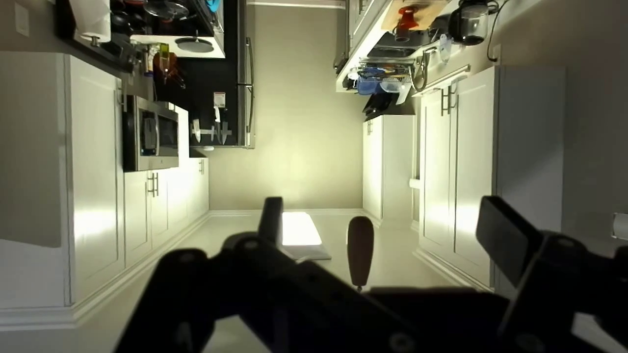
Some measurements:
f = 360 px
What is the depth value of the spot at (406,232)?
about 11.8 ft
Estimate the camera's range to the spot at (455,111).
about 7.5 ft
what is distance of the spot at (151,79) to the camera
about 10.4 ft
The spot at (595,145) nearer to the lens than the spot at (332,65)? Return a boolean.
true
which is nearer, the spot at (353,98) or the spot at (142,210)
the spot at (142,210)
